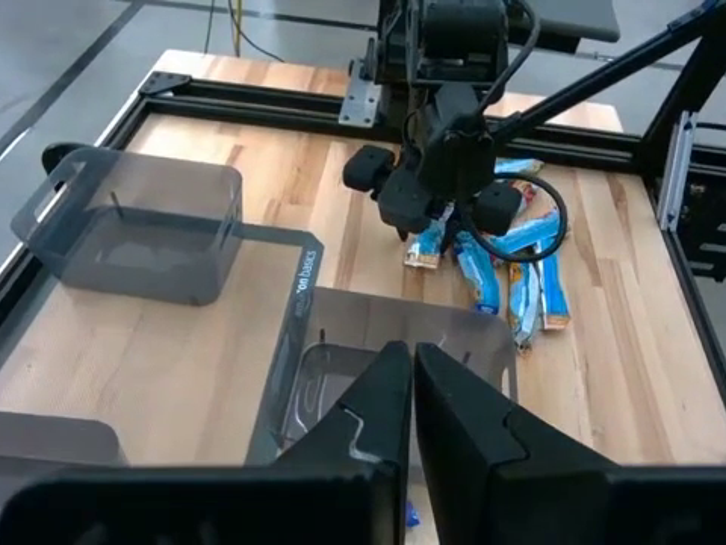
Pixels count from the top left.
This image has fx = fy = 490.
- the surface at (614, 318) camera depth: 21.1 inches.
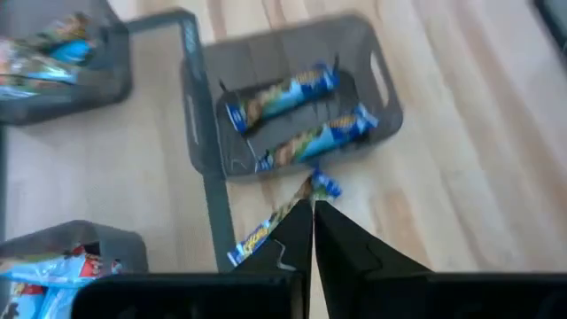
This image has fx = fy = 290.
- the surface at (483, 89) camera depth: 13.3 inches.
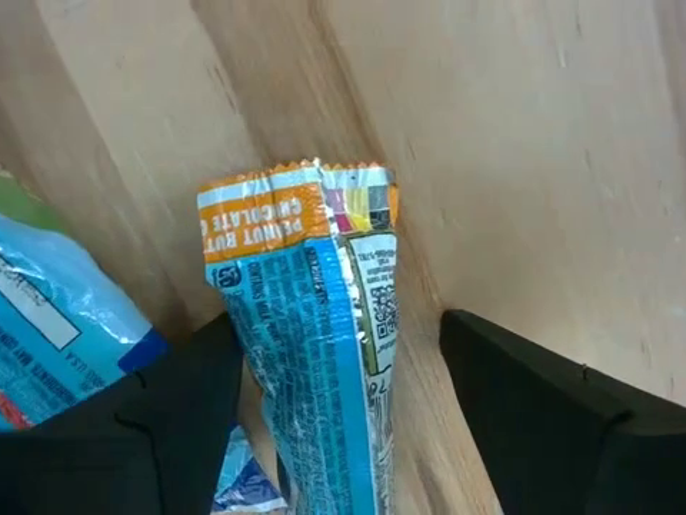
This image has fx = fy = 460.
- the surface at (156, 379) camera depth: 2.7 inches.
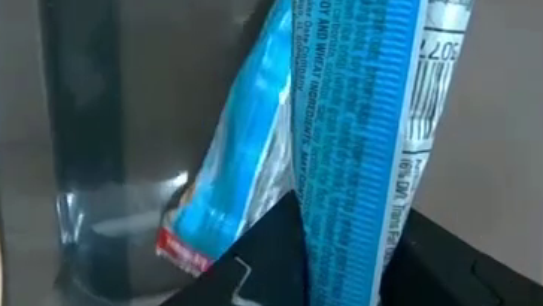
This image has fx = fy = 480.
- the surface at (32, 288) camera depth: 6.9 inches.
